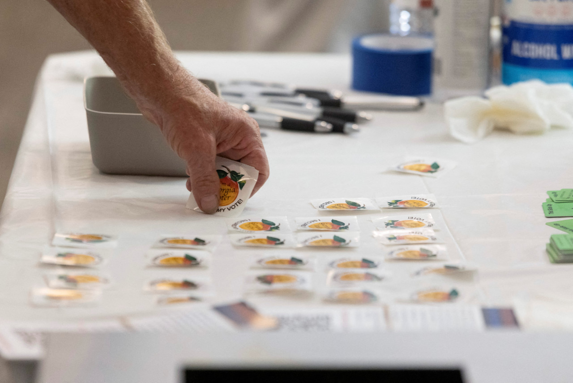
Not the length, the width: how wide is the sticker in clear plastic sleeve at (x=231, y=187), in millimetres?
Roughly 56 millimetres.
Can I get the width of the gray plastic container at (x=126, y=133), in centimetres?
Roughly 12.7 centimetres.
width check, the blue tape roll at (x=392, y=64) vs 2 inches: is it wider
Yes.
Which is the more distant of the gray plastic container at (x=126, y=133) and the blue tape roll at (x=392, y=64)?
The blue tape roll.
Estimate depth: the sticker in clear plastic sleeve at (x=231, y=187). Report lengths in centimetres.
Roughly 77.6 centimetres.
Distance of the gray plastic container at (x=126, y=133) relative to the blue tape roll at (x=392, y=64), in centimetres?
Roughly 40.4 centimetres.
